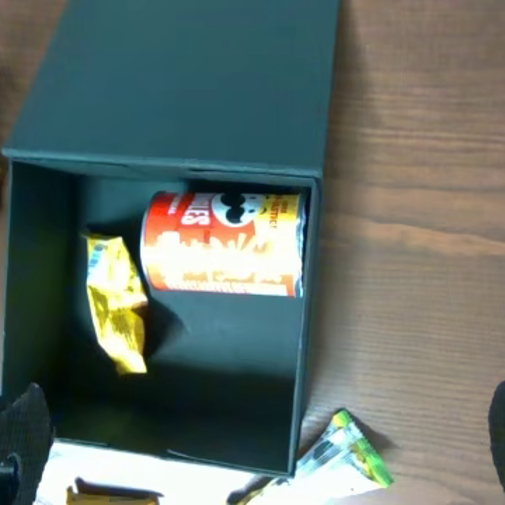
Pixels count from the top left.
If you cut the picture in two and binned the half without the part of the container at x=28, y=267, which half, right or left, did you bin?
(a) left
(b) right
b

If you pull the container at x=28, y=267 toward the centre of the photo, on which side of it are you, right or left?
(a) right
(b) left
a

